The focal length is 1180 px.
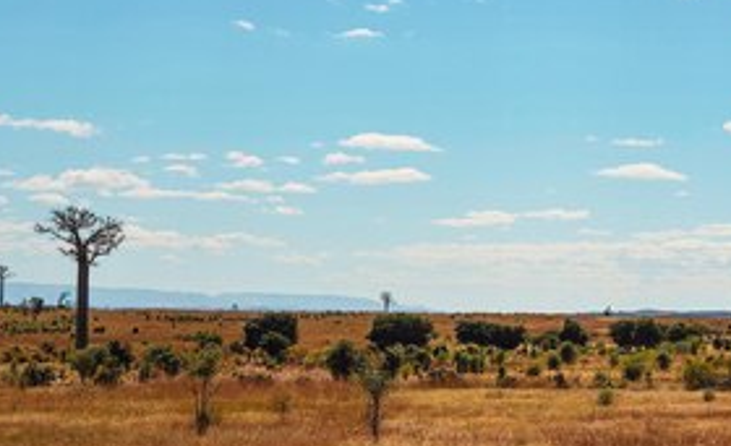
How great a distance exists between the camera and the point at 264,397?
42.8 meters

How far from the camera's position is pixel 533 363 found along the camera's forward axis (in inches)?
3000

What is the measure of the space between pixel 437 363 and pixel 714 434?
42706 mm

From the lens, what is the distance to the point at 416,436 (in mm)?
29737

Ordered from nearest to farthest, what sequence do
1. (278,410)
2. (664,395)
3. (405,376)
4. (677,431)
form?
(677,431)
(278,410)
(664,395)
(405,376)

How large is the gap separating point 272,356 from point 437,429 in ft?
154

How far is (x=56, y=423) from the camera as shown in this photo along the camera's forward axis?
32906 mm

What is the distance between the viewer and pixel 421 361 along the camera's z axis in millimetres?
71968

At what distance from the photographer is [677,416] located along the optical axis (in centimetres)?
3941

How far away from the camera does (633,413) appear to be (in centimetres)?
4021

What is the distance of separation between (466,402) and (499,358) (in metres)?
33.6

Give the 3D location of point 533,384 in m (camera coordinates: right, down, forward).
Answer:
(8.30, 7.97, 58.01)

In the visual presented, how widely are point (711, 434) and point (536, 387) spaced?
2497 cm

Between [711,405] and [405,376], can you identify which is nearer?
[711,405]

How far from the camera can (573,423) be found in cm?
3506

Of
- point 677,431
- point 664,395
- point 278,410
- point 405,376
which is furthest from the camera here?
point 405,376

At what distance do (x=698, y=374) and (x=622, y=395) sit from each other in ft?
41.2

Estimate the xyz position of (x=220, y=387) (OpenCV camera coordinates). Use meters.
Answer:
(-5.50, 6.37, 47.98)

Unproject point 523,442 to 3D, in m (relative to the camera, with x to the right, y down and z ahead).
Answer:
(3.82, 5.28, 28.56)

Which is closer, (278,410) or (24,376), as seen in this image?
(278,410)

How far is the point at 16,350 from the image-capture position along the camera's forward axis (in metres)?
79.5

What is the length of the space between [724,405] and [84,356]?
2940 cm
